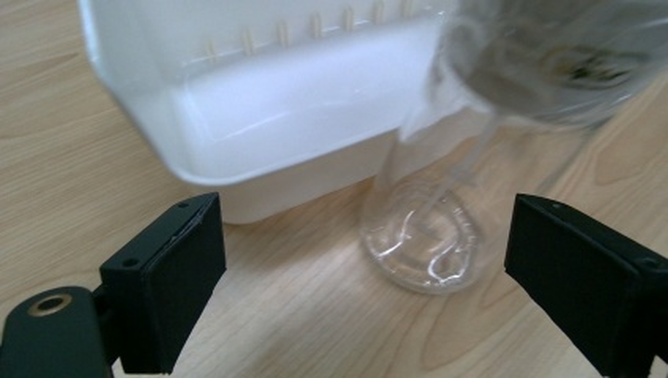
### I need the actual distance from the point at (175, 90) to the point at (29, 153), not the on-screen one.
Just about 8.4 centimetres.

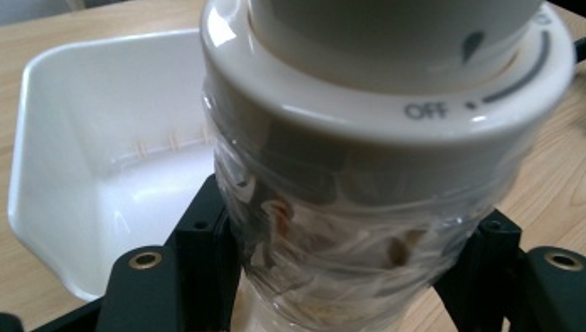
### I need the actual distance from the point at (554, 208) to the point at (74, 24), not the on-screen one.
Just about 49.6 centimetres.

